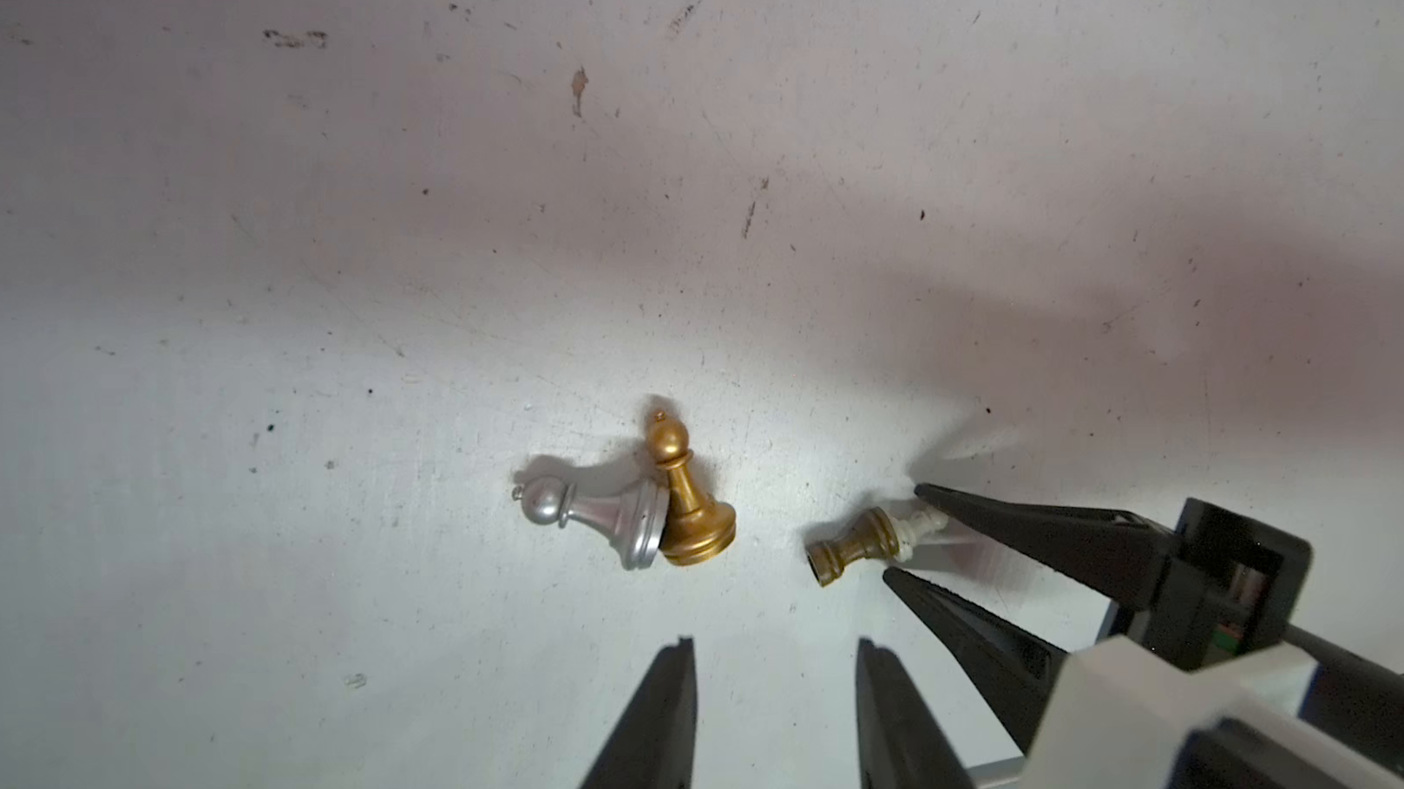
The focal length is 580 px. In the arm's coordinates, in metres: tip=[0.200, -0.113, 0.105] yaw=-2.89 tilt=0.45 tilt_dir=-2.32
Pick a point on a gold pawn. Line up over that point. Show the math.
Gold pawn: at (688, 507)
Spot straight below the gripper: (661, 470)
Error right in the picture ≈ 0.007 m
Error up in the picture ≈ -0.011 m
Picture right, in the arm's axes = (cos(yaw), sin(yaw)) = (cos(-2.89), sin(-2.89)) = (-0.969, -0.249)
Picture up, in the arm's axes = (-sin(yaw), cos(yaw)) = (0.249, -0.969)
Move = error right × picture right + error up × picture up = 0.007 × (-0.969, -0.249) + (-0.011) × (0.249, -0.969) = (-0.010, 0.009) m
Goal = tip + move = (0.200, -0.113) + (-0.010, 0.009) = (0.190, -0.104) m
Length of the move = √((-0.010)² + 0.009²) = 0.013 m
Already lined up (within 0.02 m)? 0.013 < 0.02, so yes
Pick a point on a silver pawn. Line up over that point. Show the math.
Silver pawn: at (596, 517)
Spot straight below the gripper: (661, 470)
Error right in the picture ≈ -0.019 m
Error up in the picture ≈ -0.012 m
Picture right, in the arm's axes = (cos(yaw), sin(yaw)) = (cos(-2.89), sin(-2.89)) = (-0.969, -0.249)
Picture up, in the arm's axes = (-sin(yaw), cos(yaw)) = (0.249, -0.969)
Move = error right × picture right + error up × picture up = -0.019 × (-0.969, -0.249) + (-0.012) × (0.249, -0.969) = (0.015, 0.016) m
Goal = tip + move = (0.200, -0.113) + (0.015, 0.016) = (0.215, -0.097) m
Length of the move = √(0.015² + 0.016²) = 0.022 m
Already lined up (within 0.02 m)? 0.022 ≥ 0.02, so no
